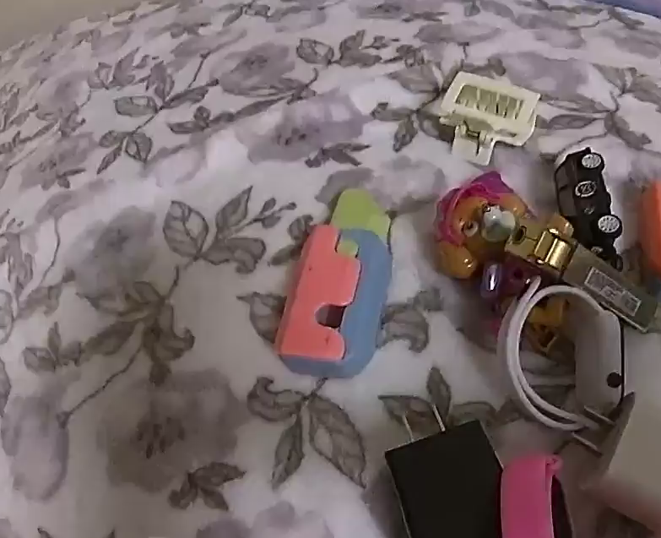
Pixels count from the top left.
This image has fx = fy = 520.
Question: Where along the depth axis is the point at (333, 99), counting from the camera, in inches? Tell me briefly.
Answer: The point at (333, 99) is at a depth of 12.6 in.

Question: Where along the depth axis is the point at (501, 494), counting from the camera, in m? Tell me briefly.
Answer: In camera coordinates, the point at (501, 494) has a depth of 0.147 m.

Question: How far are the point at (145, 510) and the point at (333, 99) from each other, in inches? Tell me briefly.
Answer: A string stretched from the point at (145, 510) to the point at (333, 99) would measure 10.1 in.

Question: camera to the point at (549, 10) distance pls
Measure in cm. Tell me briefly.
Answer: From where the picture was taken, the point at (549, 10) is about 39.0 cm away.

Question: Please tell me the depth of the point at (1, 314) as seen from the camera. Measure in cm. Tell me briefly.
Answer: The z-distance from the camera to the point at (1, 314) is 28.8 cm.

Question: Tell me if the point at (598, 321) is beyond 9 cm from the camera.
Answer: yes

